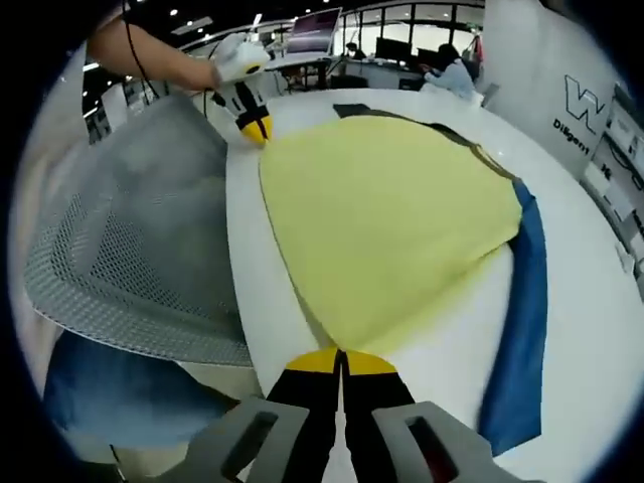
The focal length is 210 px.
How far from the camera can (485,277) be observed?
17.0cm

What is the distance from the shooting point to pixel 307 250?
19.0 cm

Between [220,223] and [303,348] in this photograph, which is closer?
[303,348]

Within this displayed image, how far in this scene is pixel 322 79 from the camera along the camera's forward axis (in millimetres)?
748

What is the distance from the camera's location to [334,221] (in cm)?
20.9

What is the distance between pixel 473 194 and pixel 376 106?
39.5 cm

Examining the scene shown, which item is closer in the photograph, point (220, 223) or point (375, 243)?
point (375, 243)

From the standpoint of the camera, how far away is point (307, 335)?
146 mm

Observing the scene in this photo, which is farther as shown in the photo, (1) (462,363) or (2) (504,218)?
(2) (504,218)

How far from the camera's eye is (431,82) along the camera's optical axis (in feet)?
4.687

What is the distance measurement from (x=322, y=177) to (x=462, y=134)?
401 mm

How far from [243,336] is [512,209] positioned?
1.179 feet

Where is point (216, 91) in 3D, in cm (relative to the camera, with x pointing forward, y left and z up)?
(22.2, 18.0, 24.8)

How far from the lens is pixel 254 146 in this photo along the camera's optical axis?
324mm

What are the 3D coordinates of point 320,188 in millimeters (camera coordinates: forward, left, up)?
(241, 15, 73)

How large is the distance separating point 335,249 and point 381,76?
2.557m

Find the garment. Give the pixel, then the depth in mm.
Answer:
(393, 221), 208 mm

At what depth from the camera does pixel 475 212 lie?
21.6cm
